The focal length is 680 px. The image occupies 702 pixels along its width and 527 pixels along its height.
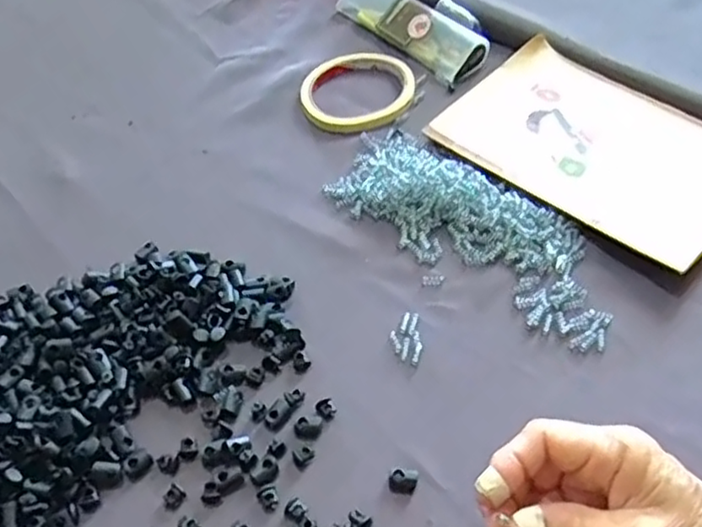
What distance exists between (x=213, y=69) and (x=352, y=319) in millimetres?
303

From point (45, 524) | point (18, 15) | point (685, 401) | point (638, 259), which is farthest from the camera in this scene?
point (18, 15)

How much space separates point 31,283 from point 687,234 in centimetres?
43.2

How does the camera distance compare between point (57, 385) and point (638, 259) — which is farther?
point (638, 259)

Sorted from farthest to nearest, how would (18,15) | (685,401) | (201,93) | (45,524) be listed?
(18,15) > (201,93) > (685,401) > (45,524)

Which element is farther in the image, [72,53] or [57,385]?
[72,53]

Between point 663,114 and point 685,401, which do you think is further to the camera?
point 663,114

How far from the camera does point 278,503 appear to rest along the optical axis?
0.344 meters

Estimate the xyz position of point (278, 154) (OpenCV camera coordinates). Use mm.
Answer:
(-56, -84, 524)

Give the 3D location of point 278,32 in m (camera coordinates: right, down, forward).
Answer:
(-0.068, -0.216, 0.634)

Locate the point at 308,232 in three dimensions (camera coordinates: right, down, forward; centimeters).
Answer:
(-3.0, -2.1, 47.0)

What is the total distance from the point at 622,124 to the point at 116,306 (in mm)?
376

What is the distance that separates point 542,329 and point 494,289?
4.0 cm

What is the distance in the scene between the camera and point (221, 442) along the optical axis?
1.175ft

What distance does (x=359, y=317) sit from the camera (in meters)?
0.419

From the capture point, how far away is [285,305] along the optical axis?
1.383 feet

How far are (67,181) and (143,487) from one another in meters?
0.261

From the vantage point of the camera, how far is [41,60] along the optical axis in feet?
1.976

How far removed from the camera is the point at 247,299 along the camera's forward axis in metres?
0.418

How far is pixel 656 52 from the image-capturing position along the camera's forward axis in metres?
0.577

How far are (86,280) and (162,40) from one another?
11.29 inches

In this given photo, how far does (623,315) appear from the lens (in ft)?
1.337

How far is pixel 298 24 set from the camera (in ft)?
2.092
